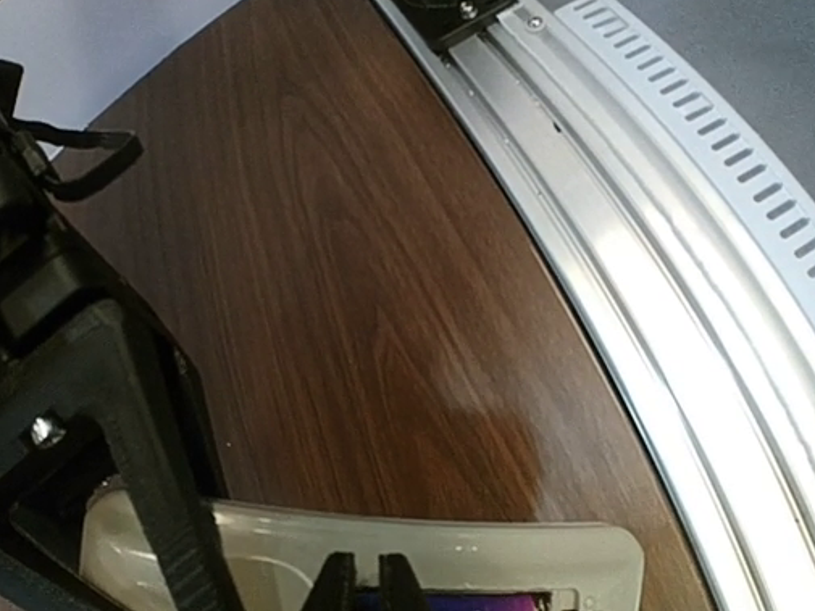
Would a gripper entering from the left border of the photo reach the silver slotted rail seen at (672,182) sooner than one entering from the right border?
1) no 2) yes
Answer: 1) no
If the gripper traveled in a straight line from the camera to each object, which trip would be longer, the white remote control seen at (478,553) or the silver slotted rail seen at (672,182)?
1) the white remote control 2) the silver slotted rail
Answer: 2) the silver slotted rail
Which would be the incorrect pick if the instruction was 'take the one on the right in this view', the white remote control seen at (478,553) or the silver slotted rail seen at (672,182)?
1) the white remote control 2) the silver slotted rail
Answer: 1) the white remote control
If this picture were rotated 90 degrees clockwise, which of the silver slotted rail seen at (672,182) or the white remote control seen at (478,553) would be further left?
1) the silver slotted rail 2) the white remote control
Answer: 2) the white remote control
